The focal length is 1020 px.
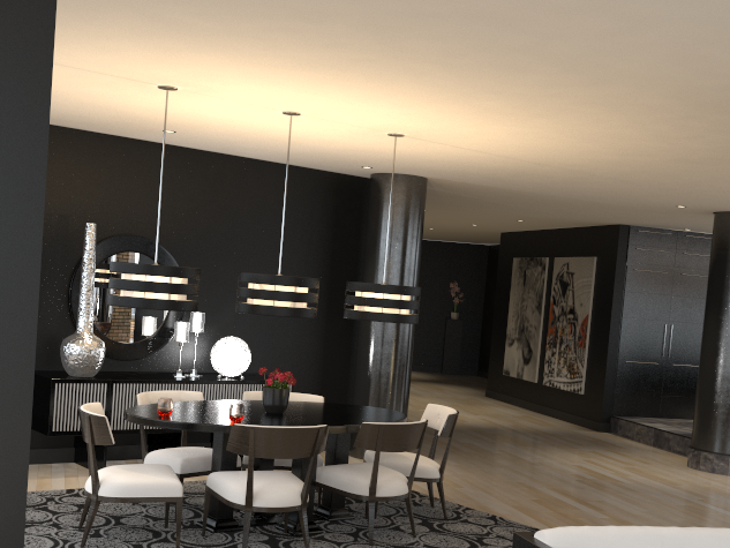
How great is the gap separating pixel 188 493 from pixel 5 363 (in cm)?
486

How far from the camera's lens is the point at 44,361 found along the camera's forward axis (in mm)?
8201

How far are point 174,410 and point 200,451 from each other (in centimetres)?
53

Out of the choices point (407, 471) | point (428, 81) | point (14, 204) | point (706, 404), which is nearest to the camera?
point (14, 204)

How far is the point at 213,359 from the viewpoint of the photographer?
8.72 m

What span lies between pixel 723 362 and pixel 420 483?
12.8 feet

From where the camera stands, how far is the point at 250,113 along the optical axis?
22.6ft

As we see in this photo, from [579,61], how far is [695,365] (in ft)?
32.5

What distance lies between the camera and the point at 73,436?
27.5 feet

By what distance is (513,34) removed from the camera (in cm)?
431

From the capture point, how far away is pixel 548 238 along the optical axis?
15.3 meters

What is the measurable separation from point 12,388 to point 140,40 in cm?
261

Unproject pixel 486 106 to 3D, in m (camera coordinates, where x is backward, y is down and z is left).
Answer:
(-5.97, -0.96, -0.70)

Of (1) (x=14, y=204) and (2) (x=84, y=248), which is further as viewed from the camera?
(2) (x=84, y=248)

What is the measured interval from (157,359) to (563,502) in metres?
3.68

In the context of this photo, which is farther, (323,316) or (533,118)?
(323,316)

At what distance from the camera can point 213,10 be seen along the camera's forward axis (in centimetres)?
433

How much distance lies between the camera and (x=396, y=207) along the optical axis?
9.67 metres

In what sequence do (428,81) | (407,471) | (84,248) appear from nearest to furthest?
1. (428,81)
2. (407,471)
3. (84,248)

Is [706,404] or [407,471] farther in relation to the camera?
[706,404]

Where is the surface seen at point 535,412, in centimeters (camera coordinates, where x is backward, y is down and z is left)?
(-1509, 207, -254)

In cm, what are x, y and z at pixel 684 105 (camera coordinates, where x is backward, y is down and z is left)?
(-549, -88, -169)

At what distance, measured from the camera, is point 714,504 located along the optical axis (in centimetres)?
881
